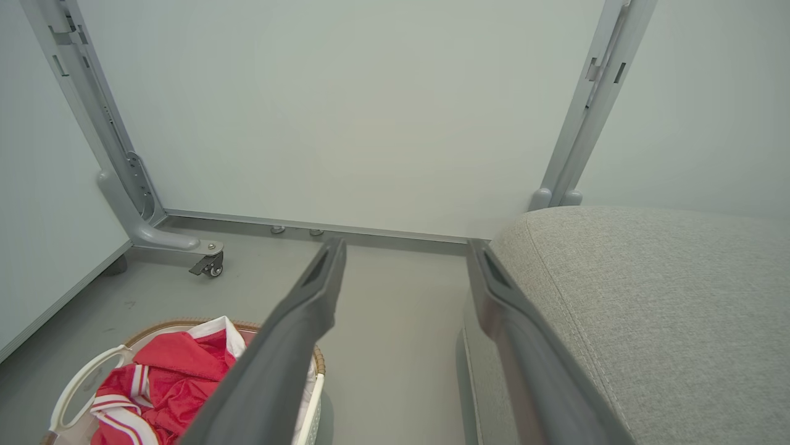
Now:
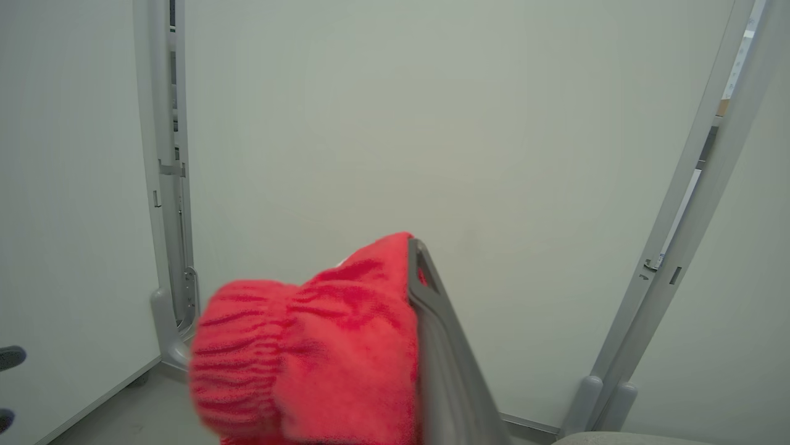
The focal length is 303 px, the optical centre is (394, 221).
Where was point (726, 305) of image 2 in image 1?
[666, 98]
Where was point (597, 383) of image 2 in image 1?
[547, 194]
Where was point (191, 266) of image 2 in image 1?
[132, 150]
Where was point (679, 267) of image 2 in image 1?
[623, 63]
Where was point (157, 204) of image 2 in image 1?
[63, 72]
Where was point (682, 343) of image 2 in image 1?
[622, 143]
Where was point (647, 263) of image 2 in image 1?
[592, 62]
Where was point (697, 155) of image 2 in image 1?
out of view
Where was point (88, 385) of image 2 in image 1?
[61, 270]
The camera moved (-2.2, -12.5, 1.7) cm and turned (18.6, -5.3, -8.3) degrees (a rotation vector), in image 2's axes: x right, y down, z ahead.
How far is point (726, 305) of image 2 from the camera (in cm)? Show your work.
Match in image 1: (666, 98)
Lens distortion: too large to triangulate
Depth by eye ≈ 51.8 cm
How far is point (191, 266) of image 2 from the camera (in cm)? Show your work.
Match in image 1: (132, 150)
Lens distortion: too large to triangulate
Depth by eye ≈ 76.5 cm
